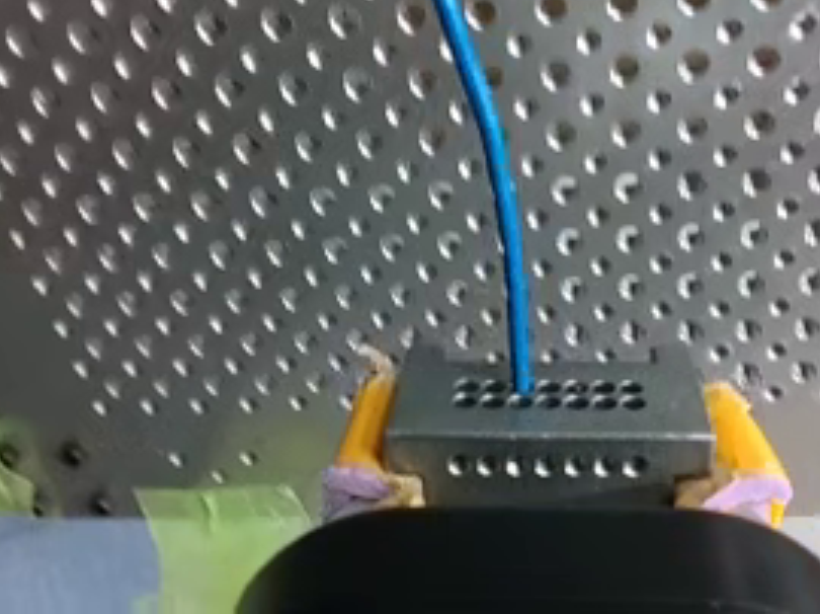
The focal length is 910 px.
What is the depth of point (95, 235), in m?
0.315
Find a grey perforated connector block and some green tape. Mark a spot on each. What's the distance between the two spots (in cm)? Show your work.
Grey perforated connector block: at (584, 442), depth ≈ 11.5 cm
Green tape: at (223, 527), depth ≈ 40.2 cm
Offset in the image plane ≈ 16.9 cm
Depth offset = 40.2 − 11.5 = 28.7 cm
Straight-line distance = √(offset in the image plane² + depth offset²) = √(16.9² + 28.7²) = 33.3 cm
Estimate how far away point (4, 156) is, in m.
0.302
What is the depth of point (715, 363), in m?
0.332
